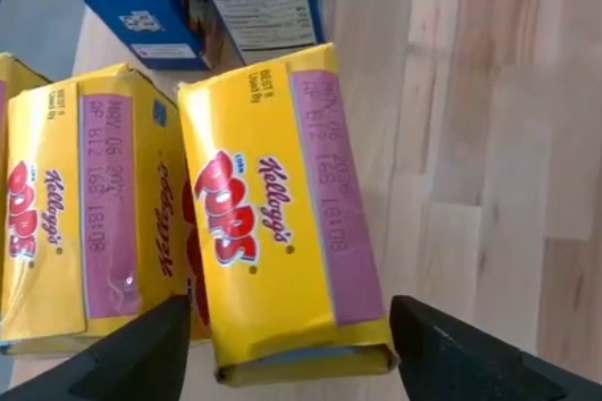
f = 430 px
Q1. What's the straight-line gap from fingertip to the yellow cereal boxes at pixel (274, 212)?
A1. 2.9 centimeters

